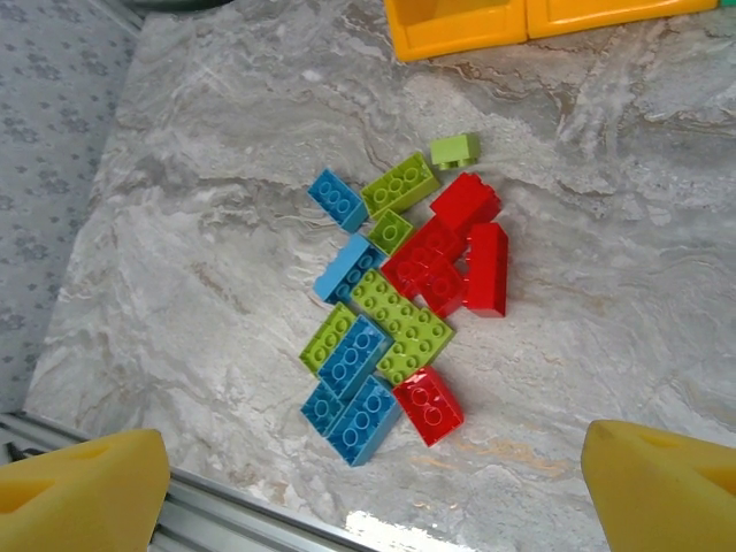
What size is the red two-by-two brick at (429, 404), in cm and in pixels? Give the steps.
Physical span ~ 4.7 cm
Edges: (410, 377), (449, 433)
Span in the image = sqrt((449 - 410)**2 + (433 - 377)**2) = 68 px
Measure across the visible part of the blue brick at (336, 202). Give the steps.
Physical span ~ 2.9 cm
Edges: (327, 212), (349, 190)
Span in the image = sqrt((349 - 327)**2 + (212 - 190)**2) = 31 px
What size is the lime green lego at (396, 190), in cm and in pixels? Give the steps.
Physical span ~ 6.4 cm
Edges: (368, 209), (429, 169)
Span in the image = sqrt((429 - 368)**2 + (209 - 169)**2) = 73 px
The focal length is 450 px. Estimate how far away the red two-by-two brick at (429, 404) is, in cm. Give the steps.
Depth = focal length * physical span / span in the image = 450 * 4.7 / 68 = 31.1 cm
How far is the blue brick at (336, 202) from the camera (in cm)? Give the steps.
Depth = focal length * physical span / span in the image = 450 * 2.9 / 31 = 42.1 cm
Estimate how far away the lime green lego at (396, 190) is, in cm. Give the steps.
Depth = focal length * physical span / span in the image = 450 * 6.4 / 73 = 39.5 cm
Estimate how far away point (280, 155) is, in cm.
50.9
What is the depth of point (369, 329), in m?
0.372
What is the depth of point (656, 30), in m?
0.331
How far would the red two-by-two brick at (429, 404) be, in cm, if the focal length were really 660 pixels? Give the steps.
Depth = focal length * physical span / span in the image = 660 * 4.7 / 68 = 45.6 cm
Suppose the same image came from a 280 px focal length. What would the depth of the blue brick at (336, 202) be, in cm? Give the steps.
Depth = focal length * physical span / span in the image = 280 * 2.9 / 31 = 26.2 cm
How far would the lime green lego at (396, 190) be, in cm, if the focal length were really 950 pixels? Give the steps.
Depth = focal length * physical span / span in the image = 950 * 6.4 / 73 = 83.3 cm
